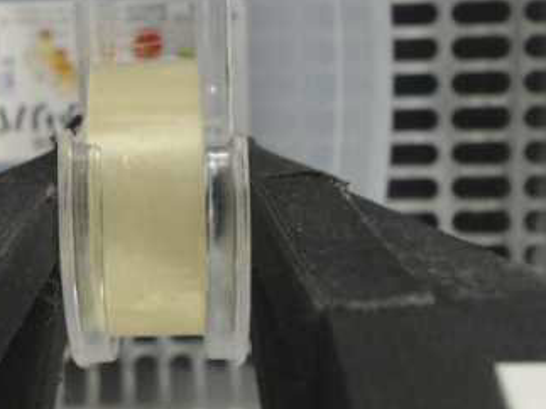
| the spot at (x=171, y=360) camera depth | 43.2 centimeters |
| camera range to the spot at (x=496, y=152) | 45.9 centimeters |
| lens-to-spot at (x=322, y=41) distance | 35.8 centimeters |
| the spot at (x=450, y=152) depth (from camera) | 45.1 centimeters |
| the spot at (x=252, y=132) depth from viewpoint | 36.1 centimeters |
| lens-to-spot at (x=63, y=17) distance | 34.7 centimeters |
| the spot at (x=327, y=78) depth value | 36.0 centimeters |
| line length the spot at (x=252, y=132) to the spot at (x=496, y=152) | 13.9 centimeters |
